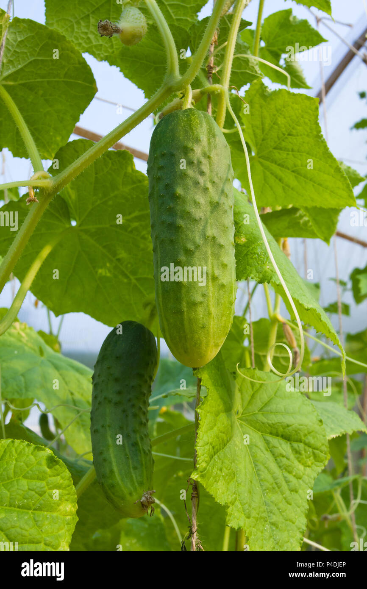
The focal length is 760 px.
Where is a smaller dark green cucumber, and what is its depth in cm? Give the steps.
Location: (124, 418)
Endpoints: (124, 321), (124, 515)
Apparent span = 515 - 321 = 194 px
True span: about 10.6 cm
Depth = focal length * true span / apparent span = 760 * 10.6 / 194 = 41.5 cm
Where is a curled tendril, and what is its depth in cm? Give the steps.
Location: (270, 255)
Endpoints: (227, 90), (293, 373)
Apparent span = sqrt((293 - 227)^2 + (373 - 90)^2) = 291 px
True span: about 15.4 cm
Depth = focal length * true span / apparent span = 760 * 15.4 / 291 = 40.2 cm
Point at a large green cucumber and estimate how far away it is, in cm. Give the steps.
Location: (191, 234)
Endpoints: (188, 108), (198, 366)
Apparent span = sqrt((198 - 188)^2 + (366 - 108)^2) = 258 px
True span: about 12.4 cm
Depth = focal length * true span / apparent span = 760 * 12.4 / 258 = 36.5 cm
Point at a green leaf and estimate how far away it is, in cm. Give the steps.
Location: (259, 457)
Endpoints: (218, 355), (284, 549)
Apparent span = sqrt((284 - 218)^2 + (549 - 355)^2) = 205 px
True span: about 11.4 cm
Depth = focal length * true span / apparent span = 760 * 11.4 / 205 = 42.3 cm
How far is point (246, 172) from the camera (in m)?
0.51
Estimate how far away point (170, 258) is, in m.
0.36
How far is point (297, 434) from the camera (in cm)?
45.0
